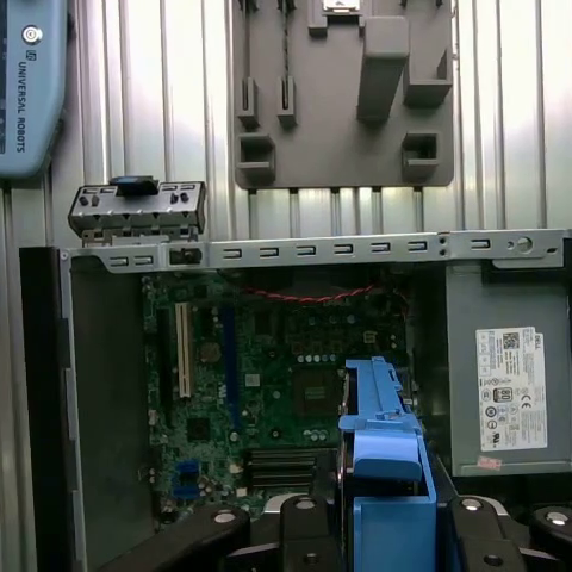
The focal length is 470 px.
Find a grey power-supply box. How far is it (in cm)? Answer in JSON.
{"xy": [513, 380], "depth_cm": 29.5}
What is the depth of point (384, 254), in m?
0.278
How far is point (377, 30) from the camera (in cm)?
30.5
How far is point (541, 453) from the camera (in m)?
0.296
